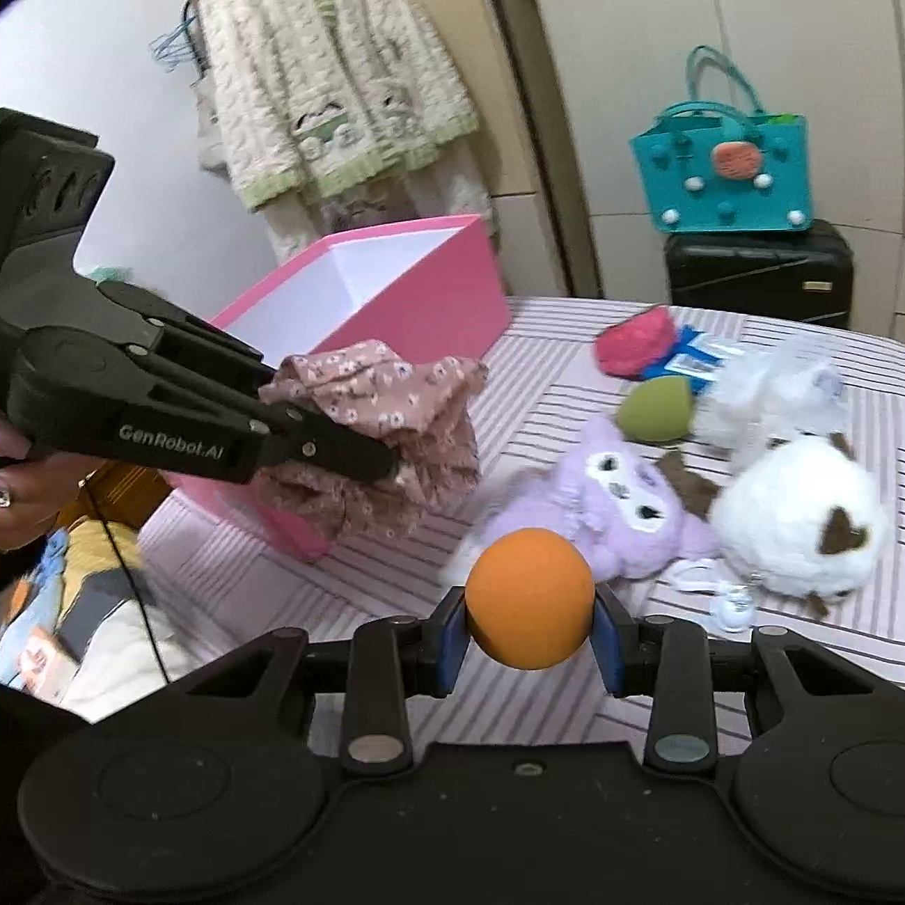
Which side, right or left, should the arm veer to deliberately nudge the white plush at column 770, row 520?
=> right
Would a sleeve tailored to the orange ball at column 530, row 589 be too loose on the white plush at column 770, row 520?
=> no
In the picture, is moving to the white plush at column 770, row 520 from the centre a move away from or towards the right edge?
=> towards
